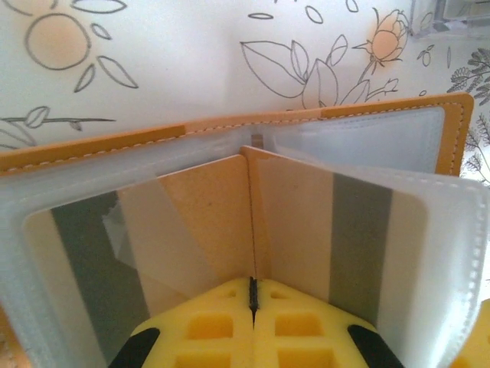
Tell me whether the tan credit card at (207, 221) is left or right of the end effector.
left
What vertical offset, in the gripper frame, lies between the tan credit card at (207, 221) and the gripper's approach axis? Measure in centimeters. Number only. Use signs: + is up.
+3
